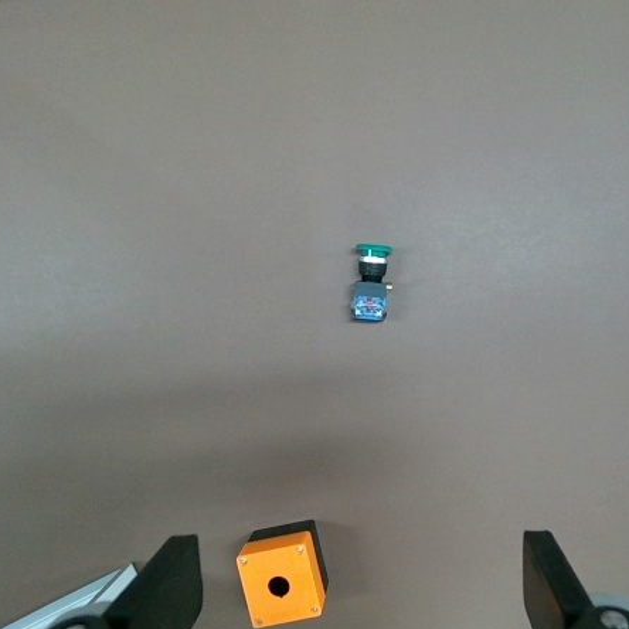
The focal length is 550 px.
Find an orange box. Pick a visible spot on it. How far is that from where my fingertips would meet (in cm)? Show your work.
Where the fingertips would meet: pixel (362, 541), depth ≈ 16.4 cm
Orange box: pixel (279, 560), depth ≈ 54.8 cm
Ahead = object depth - fingertip depth = 54.8 - 16.4 = 38.4 cm
Right of the fingertips ≈ -10.8 cm
Down from the fingertips ≈ 15.9 cm
Distance = sqrt(ahead^2 + right^2 + down^2) = sqrt(38.4^2 + (-10.8)^2 + 15.9^2) = 42.9 cm
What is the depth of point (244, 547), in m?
0.567
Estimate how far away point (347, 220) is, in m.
0.579
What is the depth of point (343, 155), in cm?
57.2
